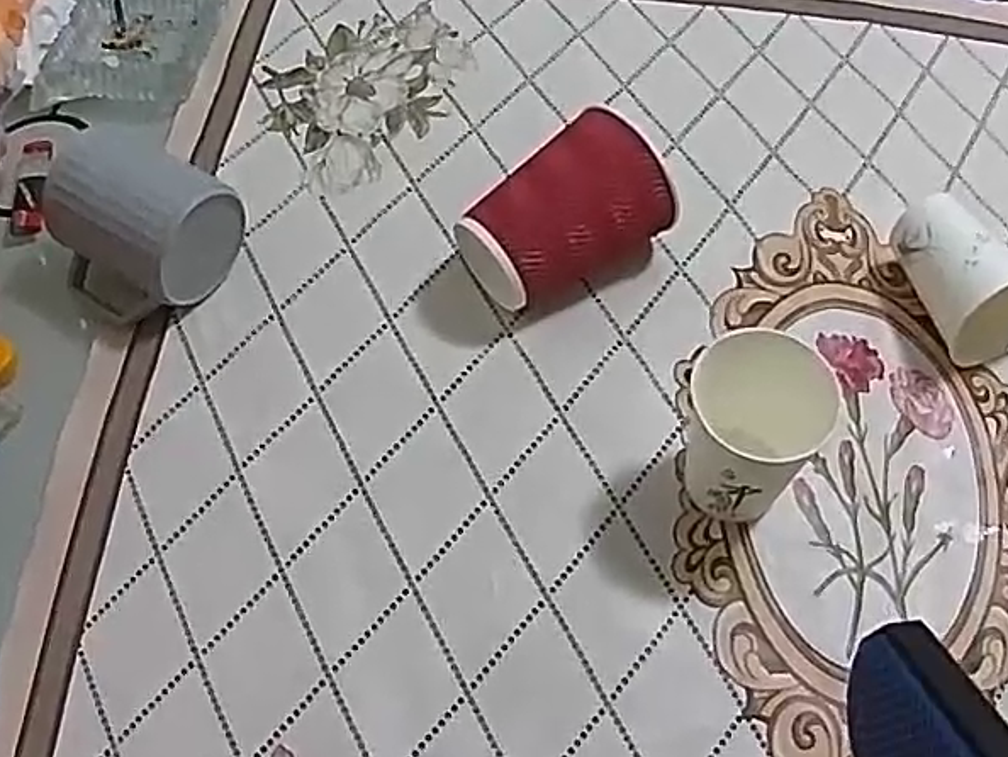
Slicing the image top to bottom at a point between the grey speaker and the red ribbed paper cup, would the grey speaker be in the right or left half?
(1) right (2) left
2

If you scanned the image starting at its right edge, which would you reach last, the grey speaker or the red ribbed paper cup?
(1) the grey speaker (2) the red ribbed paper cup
1

